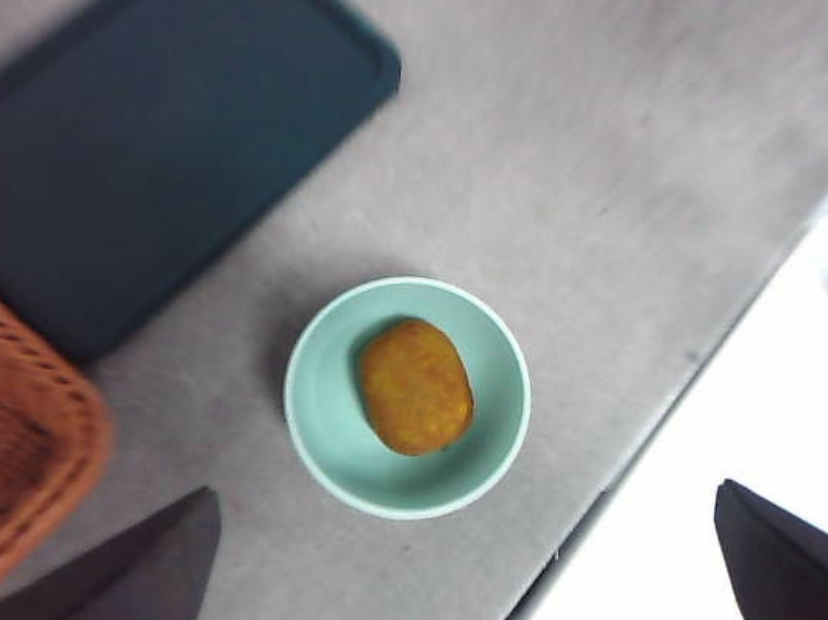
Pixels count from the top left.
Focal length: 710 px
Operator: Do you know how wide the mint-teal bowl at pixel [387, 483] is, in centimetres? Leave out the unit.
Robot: 12.1
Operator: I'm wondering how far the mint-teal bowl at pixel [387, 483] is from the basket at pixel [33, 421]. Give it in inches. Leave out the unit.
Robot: 6.8
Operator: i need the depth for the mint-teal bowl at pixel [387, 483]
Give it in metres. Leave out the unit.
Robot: 0.363
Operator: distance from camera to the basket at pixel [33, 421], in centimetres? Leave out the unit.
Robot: 34.6
